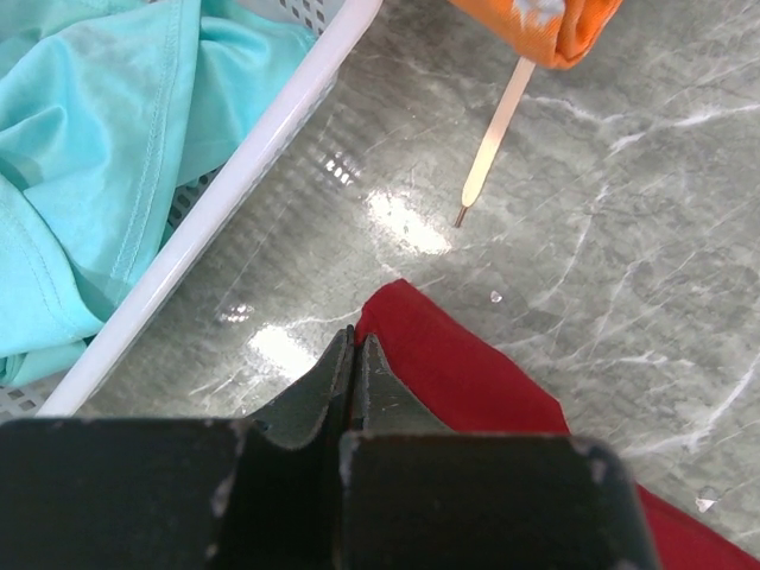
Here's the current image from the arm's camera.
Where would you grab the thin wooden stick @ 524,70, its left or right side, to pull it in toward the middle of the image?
left
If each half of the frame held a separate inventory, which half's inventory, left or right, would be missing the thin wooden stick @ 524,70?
left
